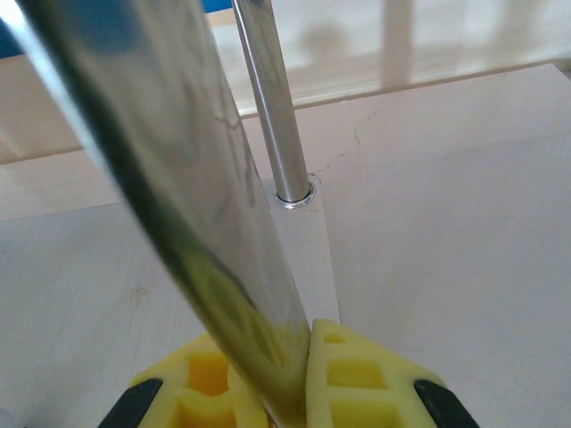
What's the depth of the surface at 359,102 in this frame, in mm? 425 mm from the camera.
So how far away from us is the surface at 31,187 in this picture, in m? Depth: 0.437 m.
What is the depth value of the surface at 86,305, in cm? Approximately 23.3 cm.
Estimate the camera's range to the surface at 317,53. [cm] I'd estimate 39.9 cm.
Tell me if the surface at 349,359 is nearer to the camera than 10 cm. yes
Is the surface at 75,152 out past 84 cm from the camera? no
